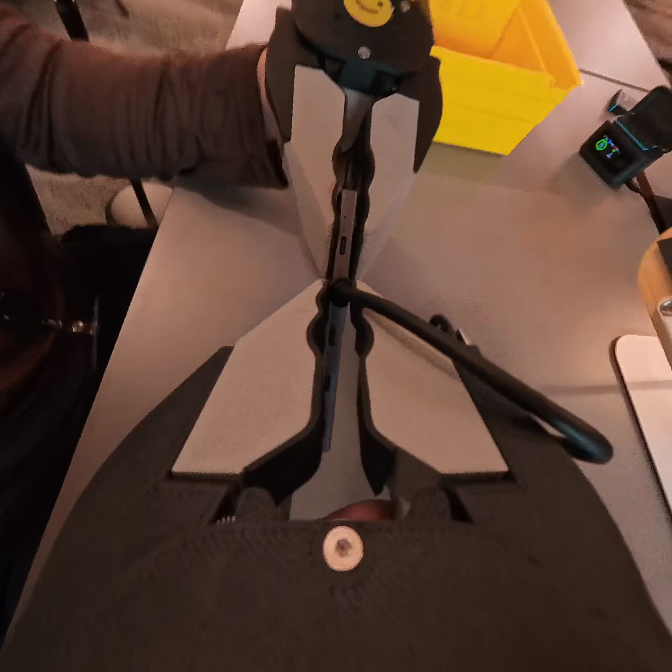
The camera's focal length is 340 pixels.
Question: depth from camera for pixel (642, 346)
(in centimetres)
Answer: 34.7

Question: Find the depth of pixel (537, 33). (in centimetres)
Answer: 38.5

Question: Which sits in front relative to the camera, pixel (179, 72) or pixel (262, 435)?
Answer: pixel (262, 435)

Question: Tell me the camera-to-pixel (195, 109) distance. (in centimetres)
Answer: 25.6

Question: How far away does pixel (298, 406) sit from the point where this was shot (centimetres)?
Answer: 7.9

